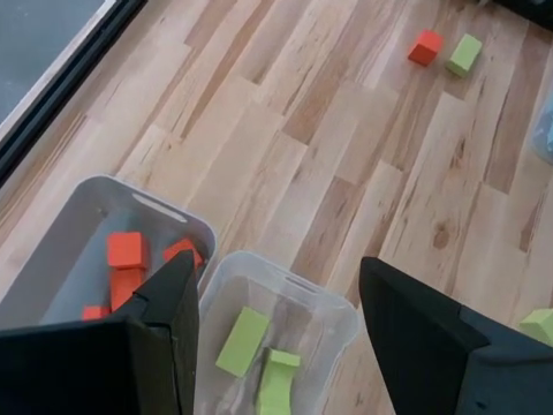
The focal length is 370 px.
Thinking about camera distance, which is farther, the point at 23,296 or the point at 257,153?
the point at 257,153

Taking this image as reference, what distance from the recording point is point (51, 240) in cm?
33.0

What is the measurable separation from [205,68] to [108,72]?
0.12m

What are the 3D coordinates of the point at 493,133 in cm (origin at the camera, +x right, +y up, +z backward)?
(30.3, 10.4, -52.1)

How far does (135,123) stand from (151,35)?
0.420 ft

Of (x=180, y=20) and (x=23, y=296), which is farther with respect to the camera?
(x=180, y=20)

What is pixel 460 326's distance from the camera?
0.215 ft

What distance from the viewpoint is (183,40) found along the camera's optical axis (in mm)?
483

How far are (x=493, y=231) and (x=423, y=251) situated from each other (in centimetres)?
10.5

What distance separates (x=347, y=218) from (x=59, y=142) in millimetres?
345

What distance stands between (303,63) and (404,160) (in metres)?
0.19

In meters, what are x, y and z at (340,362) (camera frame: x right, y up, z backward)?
(0.069, -0.168, -0.402)

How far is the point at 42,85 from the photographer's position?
42.8 cm

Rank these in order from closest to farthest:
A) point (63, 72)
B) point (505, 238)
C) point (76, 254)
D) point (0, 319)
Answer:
point (0, 319) < point (76, 254) < point (63, 72) < point (505, 238)

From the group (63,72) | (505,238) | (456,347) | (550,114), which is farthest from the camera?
(550,114)

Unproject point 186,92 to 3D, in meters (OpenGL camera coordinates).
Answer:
(-0.113, 0.142, -0.463)

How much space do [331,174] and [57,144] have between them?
0.32 meters

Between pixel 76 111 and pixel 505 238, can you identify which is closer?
pixel 76 111

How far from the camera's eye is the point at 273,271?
410 millimetres

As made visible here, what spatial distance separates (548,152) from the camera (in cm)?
50.8

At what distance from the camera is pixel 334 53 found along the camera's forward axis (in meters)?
0.52

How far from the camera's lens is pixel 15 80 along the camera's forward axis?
4.342 feet

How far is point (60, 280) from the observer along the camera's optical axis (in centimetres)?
37.2
